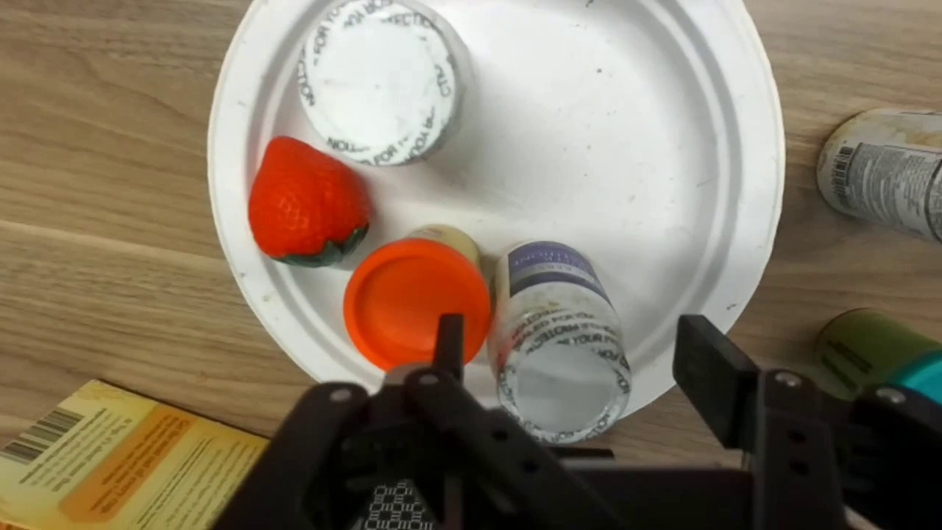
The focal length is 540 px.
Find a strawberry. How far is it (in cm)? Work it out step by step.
Location: (309, 201)
Edge pixels: (251, 186), (366, 230)
Apparent size = sqrt((366 - 251)^2 + (230 - 186)^2) = 123 px
Actual size ≈ 4.2 cm
Depth = focal length * actual size / apparent size = 540 * 4.2 / 123 = 18.4 cm
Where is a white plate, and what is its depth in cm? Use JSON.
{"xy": [626, 166], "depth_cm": 21.6}
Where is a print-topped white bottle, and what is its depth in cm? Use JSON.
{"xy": [561, 369], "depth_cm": 15.3}
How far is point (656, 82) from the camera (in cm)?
19.9
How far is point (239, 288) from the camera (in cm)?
24.5
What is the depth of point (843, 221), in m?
0.22
